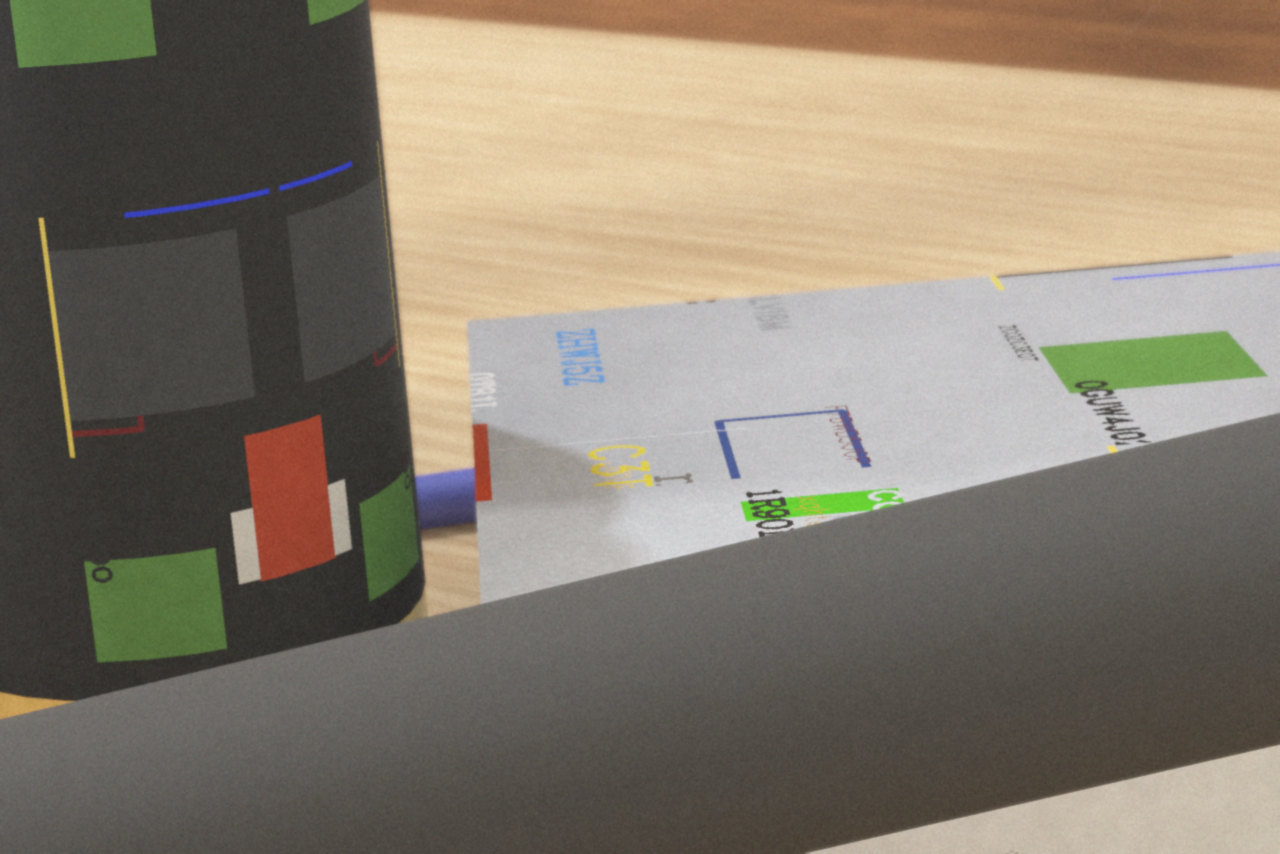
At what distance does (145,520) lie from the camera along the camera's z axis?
1.035 feet

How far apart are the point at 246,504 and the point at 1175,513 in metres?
0.139

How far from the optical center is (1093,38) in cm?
65.8

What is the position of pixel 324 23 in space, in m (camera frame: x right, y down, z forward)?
(-0.032, -0.041, 0.315)

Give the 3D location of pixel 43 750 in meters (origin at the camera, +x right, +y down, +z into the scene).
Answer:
(-0.041, 0.022, 0.211)

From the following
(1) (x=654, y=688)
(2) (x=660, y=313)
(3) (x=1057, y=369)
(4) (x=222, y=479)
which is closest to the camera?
(1) (x=654, y=688)

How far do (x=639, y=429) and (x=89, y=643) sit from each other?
63 millimetres

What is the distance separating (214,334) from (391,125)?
355 millimetres

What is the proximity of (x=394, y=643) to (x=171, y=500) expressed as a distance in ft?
0.357

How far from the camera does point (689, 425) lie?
337 mm

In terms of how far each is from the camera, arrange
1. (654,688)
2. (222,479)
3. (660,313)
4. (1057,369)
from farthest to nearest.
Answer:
(660,313) → (1057,369) → (222,479) → (654,688)

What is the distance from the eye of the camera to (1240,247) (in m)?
0.519

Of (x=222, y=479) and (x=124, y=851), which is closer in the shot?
(x=124, y=851)

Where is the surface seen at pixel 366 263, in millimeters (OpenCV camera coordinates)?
(-29, -17, 326)

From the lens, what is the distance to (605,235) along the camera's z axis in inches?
21.94

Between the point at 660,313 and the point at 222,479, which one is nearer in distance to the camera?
the point at 222,479

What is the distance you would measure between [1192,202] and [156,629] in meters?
0.281

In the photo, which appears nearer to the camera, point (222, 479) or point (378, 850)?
point (378, 850)

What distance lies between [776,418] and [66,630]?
7.9 centimetres

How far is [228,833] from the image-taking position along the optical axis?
0.206 m

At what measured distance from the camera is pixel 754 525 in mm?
305

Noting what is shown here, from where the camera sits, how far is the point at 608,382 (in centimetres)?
35.5

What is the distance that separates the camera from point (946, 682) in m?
0.201
